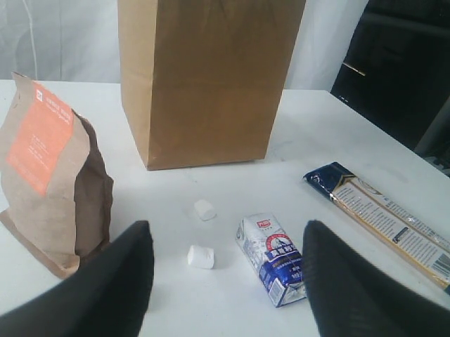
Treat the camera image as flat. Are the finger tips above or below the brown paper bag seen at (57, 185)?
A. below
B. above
A.

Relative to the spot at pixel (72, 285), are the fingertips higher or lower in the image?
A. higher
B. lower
A.

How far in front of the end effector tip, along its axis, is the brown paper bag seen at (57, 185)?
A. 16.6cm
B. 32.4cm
A.

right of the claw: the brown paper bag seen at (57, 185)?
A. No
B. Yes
A.

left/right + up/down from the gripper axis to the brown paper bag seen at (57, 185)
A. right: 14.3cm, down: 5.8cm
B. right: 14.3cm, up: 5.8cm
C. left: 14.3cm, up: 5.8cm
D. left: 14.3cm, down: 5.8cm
D.

